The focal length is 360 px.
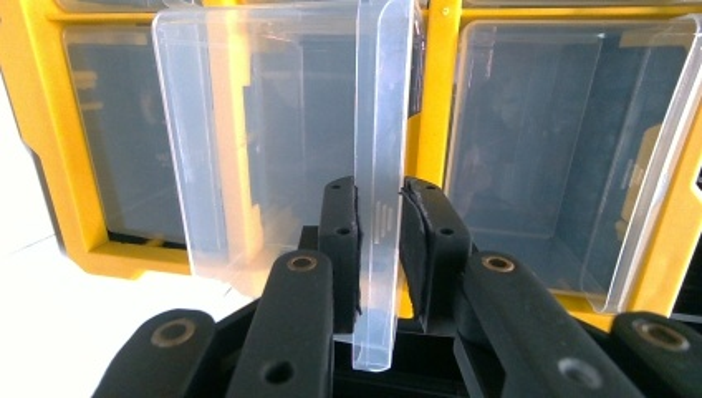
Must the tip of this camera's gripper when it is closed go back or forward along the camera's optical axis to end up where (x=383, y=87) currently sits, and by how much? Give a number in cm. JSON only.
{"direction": "back", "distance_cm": 2.1}

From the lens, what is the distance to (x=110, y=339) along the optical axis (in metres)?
0.253

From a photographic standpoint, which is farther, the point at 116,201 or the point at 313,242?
the point at 116,201

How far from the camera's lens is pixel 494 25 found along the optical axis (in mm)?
145

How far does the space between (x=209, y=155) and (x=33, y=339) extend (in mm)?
154

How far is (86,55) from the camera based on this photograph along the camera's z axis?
177 mm

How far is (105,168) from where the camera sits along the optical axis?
19.8 cm

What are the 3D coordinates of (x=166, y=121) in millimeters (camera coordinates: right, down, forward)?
(-84, -35, 163)

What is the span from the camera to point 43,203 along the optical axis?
20.1cm

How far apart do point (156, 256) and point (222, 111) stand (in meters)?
0.094

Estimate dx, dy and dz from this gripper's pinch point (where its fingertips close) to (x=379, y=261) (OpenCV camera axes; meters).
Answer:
(0.000, 0.011, -0.009)

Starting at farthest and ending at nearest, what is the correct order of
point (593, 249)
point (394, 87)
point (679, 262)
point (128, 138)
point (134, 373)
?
point (128, 138), point (593, 249), point (679, 262), point (394, 87), point (134, 373)

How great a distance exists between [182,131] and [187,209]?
0.128 feet

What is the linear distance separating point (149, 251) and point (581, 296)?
225 mm

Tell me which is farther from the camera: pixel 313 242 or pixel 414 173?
pixel 414 173

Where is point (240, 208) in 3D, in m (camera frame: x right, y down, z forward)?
(-0.055, 0.005, 0.180)

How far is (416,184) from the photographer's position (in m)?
0.107

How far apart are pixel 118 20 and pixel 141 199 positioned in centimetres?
9.0

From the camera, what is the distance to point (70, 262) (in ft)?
0.718

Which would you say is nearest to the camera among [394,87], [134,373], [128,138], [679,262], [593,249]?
[134,373]

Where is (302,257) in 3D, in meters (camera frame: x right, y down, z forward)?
(-0.010, 0.012, 0.075)

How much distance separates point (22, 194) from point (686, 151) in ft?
0.998

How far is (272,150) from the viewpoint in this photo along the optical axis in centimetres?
17.9

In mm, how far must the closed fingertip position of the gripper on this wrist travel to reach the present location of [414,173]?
55

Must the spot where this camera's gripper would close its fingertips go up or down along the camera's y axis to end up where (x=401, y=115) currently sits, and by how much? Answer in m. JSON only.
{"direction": "up", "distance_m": 0.028}

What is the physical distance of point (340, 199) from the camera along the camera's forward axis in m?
0.094

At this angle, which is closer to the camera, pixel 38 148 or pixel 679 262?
pixel 679 262
